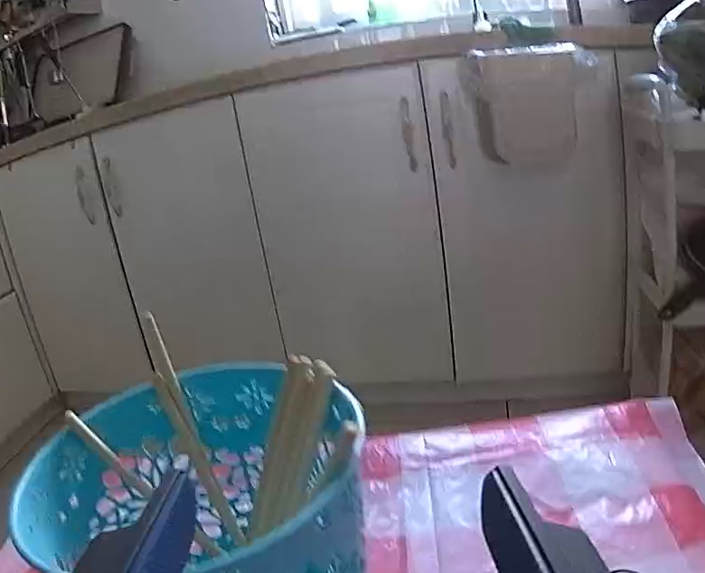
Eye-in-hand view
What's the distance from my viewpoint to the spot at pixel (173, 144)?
It's about 110.4 cm away.
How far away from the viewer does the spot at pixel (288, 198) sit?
Around 110.0 cm.
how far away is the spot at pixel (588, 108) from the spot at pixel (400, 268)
~48.4 cm
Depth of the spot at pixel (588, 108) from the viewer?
Roughly 91.5 cm.
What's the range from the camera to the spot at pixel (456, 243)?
It's 106.0 cm away.
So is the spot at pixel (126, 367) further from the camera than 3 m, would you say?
Nope.
